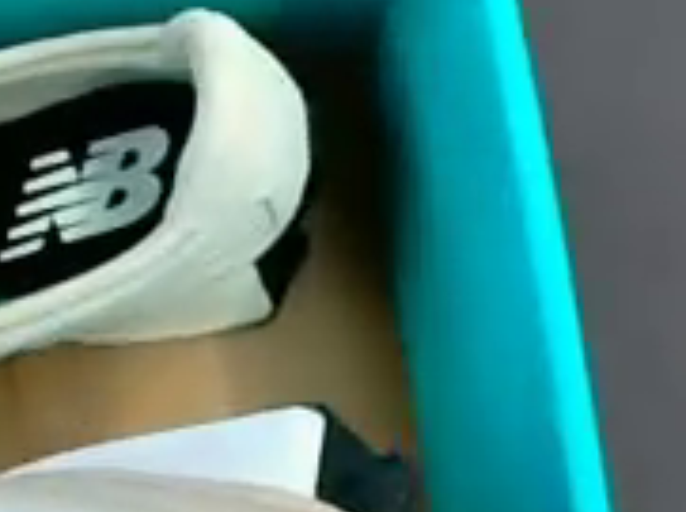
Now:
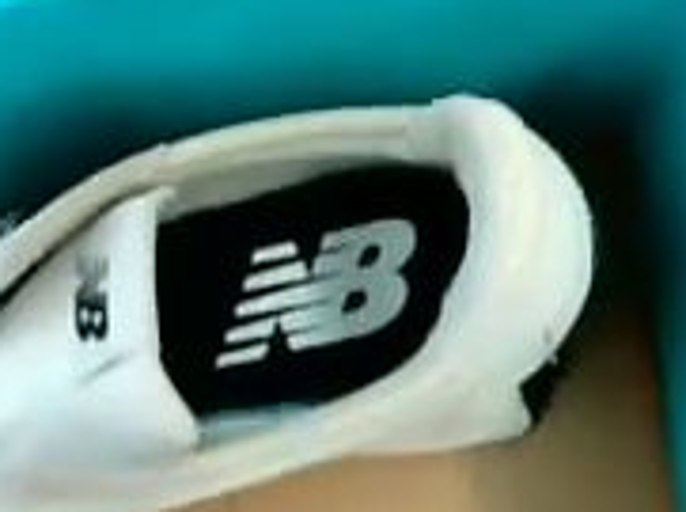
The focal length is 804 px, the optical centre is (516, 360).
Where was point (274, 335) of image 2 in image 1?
[49, 230]
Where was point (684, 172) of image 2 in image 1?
[397, 85]
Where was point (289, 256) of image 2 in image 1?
[63, 162]
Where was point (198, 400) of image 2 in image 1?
out of view
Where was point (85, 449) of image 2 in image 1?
out of view
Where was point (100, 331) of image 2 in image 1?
out of view
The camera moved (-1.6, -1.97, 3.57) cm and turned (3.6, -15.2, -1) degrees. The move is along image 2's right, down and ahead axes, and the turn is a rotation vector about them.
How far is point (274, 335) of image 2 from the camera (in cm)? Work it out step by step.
Match in image 1: (49, 230)
Lens distortion: too large to triangulate
Depth ≈ 20.8 cm
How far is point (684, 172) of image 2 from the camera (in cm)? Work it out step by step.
Match in image 1: (397, 85)
Lens distortion: too large to triangulate
Depth ≈ 20.8 cm
